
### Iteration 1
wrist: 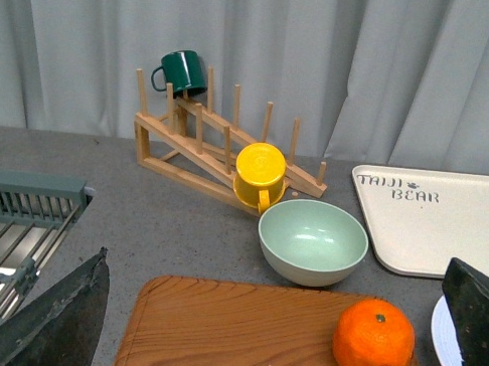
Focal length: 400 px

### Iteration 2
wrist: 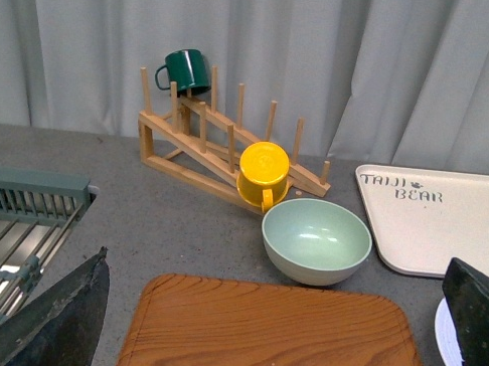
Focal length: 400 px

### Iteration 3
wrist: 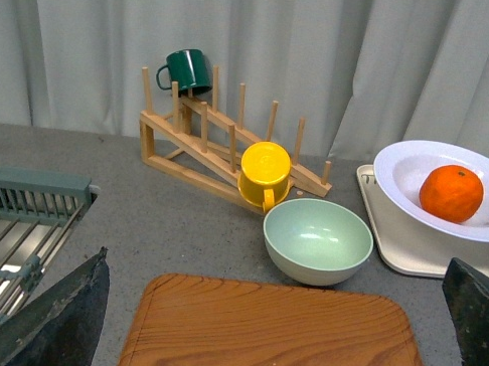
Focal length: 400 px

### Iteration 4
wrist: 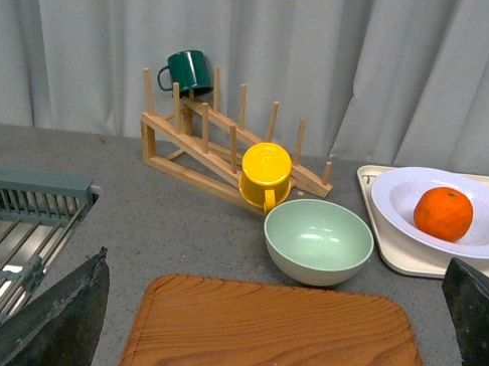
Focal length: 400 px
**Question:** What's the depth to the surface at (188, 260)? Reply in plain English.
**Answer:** About 20.8 in from the camera.

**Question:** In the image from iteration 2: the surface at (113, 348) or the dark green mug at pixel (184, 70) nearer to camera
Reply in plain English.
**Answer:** The surface at (113, 348) is closest.

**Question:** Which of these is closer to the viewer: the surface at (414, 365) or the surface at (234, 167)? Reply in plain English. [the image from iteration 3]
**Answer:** Pretty sure it's the surface at (414, 365).

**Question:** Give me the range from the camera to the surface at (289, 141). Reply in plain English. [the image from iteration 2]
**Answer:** 30.8 in.

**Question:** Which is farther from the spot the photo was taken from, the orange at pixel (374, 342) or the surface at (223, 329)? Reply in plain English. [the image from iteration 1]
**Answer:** The surface at (223, 329) is further.

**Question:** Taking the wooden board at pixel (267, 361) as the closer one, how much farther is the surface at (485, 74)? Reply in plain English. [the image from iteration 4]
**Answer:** 11.7 in, approximately.

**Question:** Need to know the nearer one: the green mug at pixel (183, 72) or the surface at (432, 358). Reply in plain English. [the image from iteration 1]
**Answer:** The surface at (432, 358), I think.

